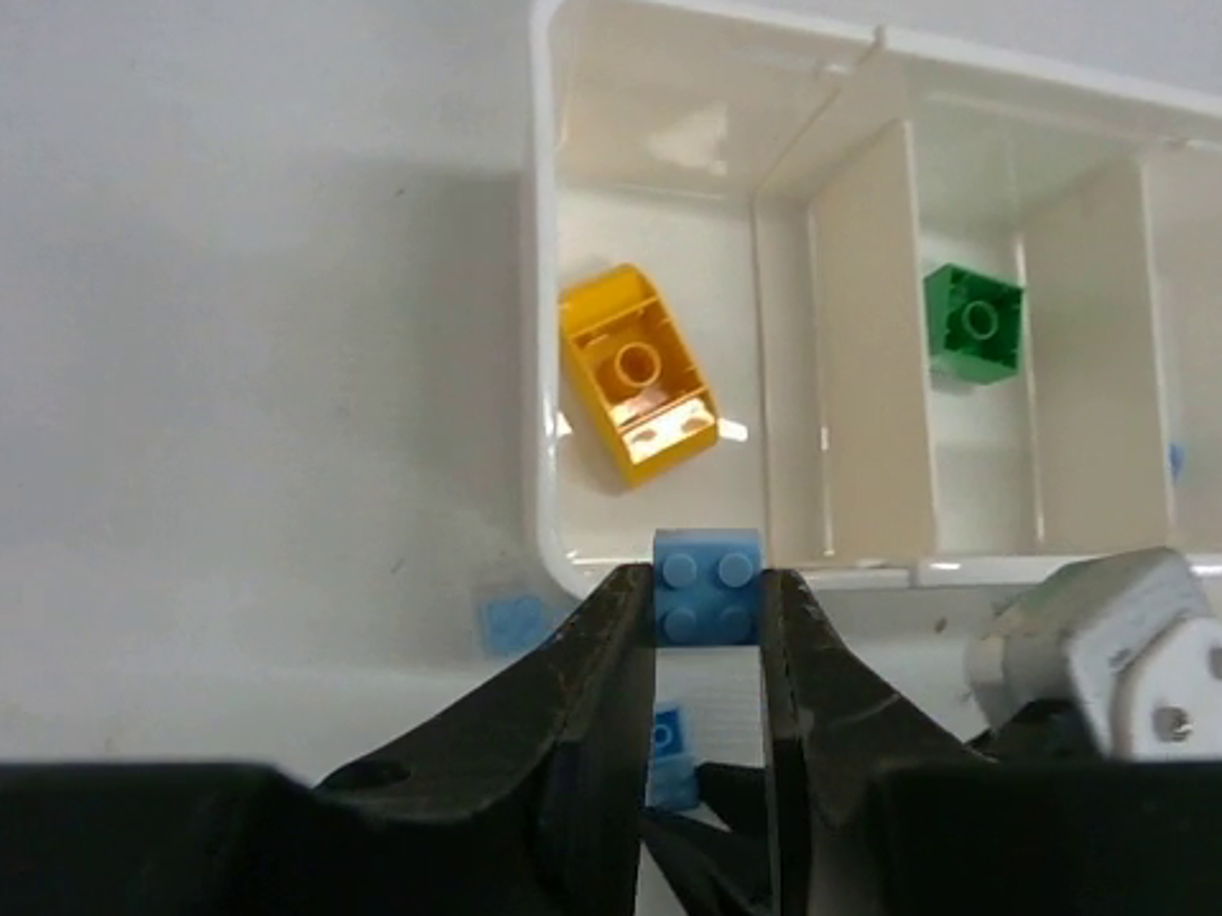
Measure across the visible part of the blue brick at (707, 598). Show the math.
Physical span ≈ 1.7 cm
Edge pixels: (707, 531), (707, 644)
Span in the image = 644 − 531 = 113 px
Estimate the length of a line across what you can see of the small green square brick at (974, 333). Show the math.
Physical span ≈ 3.7 cm
Edge pixels: (974, 271), (974, 381)
Span in the image = 381 − 271 = 110 px
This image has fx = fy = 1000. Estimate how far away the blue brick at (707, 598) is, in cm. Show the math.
Distance = focal length × physical span ÷ span in the image = 1000 × 1.7 ÷ 113 = 15.0 cm
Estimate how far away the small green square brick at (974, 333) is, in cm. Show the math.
Distance = focal length × physical span ÷ span in the image = 1000 × 3.7 ÷ 110 = 33.6 cm
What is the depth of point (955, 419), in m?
0.354
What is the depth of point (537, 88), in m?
0.217
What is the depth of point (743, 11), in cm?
24.0
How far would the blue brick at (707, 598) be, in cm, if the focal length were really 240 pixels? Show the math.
Distance = focal length × physical span ÷ span in the image = 240 × 1.7 ÷ 113 = 3.6 cm
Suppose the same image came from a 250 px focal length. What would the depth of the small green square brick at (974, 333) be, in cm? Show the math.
Distance = focal length × physical span ÷ span in the image = 250 × 3.7 ÷ 110 = 8.4 cm
